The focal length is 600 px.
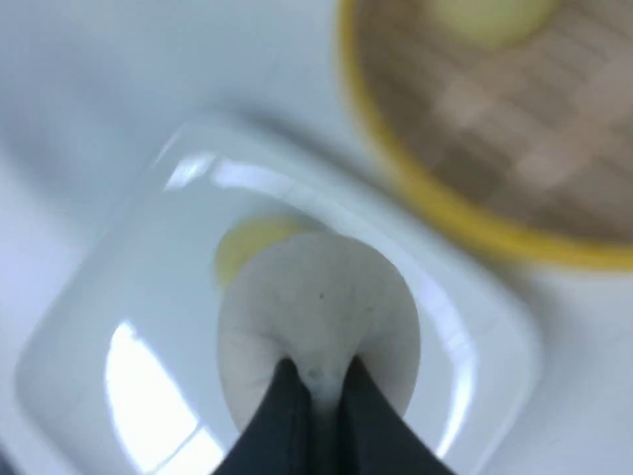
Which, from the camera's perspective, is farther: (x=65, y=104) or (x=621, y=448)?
(x=65, y=104)

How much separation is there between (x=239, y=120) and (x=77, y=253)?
135 millimetres

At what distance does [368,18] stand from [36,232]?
9.69 inches

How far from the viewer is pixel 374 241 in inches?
12.38

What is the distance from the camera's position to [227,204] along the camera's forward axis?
34.5 centimetres

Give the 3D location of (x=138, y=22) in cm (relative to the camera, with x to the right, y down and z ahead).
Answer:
(-11.2, -13.6, 37.5)

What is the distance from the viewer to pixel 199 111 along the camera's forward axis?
35.5 cm

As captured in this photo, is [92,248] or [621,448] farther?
[92,248]

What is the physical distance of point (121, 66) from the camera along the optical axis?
375 millimetres

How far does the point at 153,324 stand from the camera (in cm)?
35.2

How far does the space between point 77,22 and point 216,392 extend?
25.7cm

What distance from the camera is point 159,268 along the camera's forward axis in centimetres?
35.5

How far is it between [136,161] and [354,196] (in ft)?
0.465

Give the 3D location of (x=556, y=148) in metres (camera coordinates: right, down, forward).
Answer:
(0.115, -0.043, 0.296)

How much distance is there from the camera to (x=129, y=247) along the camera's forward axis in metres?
0.362

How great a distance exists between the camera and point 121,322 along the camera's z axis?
1.178ft

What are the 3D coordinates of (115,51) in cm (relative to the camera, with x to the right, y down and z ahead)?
(-12.8, -11.9, 37.8)

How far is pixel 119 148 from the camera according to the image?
1.213ft

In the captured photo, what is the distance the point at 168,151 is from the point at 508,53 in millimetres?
196

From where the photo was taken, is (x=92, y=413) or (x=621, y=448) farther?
(x=92, y=413)

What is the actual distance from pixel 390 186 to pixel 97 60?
21.1 centimetres
